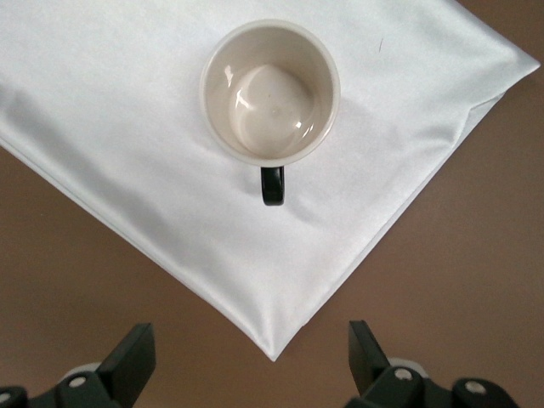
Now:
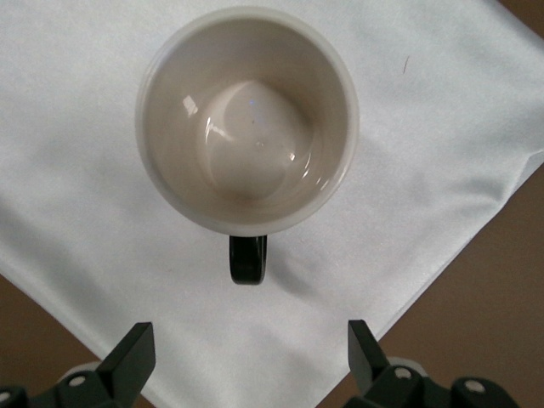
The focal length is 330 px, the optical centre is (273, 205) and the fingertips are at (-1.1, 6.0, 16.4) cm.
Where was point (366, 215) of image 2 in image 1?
[356, 160]
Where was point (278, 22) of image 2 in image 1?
[284, 28]
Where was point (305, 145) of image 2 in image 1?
[308, 111]
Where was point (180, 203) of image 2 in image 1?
[227, 150]
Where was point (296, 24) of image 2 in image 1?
[296, 28]
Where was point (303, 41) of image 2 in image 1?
[301, 38]
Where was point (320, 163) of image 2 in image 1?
[320, 123]
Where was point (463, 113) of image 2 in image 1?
[425, 79]
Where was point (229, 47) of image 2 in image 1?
[252, 42]
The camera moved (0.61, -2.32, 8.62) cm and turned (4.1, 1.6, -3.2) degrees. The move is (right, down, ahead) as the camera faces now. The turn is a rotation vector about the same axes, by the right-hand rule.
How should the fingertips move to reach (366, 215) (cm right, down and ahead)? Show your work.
In image 1: (356, 160)
Lens distortion: small
Corrected for the turn = (356, 160) rotated by (-4.1, -1.6, 3.2) degrees = (347, 188)
Disparity in y = 188 - 215 = -27 px
Pixels from centre = 188 - 205 = -17 px
Depth = (focal length * move down - pixels from centre * move ahead) / disparity = (330 * (-2.32) - (-17) * 8.62) / (-27) = (-765.6 - (-146.54)) / (-27) = -619.06 / (-27) = 22.9 cm
Right of the camera = (x - centre x) * depth / focal length = (366 - 273) * 22.9 / 330 = 6.5 cm
Down from the camera = (y - centre y) * depth / focal length = (215 - 205) * 22.9 / 330 = 0.7 cm
Offset = (right, down, depth) - fingertips = (6.5, 0.7, 22.9) - (-1.1, 6.0, 16.4) = (7.6, -5.3, 6.5) cm
Would the fingertips close on that exact spot? no
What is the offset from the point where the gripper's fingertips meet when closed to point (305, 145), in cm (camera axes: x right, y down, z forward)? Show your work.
In image 1: (308, 111)
Lens distortion: small
Corrected for the turn = (308, 111) rotated by (-4.1, -1.6, 3.2) degrees = (303, 138)
Disparity in y = 138 - 145 = -7 px, too small to triangulate
Estimated depth: about 21.7 cm
Right of the camera = (x - centre x) * depth / focal length = (305 - 273) * 21.7 / 330 = 2.1 cm
Down from the camera = (y - centre y) * depth / focal length = (145 - 205) * 21.7 / 330 = -3.9 cm
Offset = (right, down, depth) - fingertips = (2.1, -3.9, 21.7) - (-1.1, 6.0, 16.4) = (3.2, -9.9, 5.3) cm
Would the fingertips close on that exact spot? no
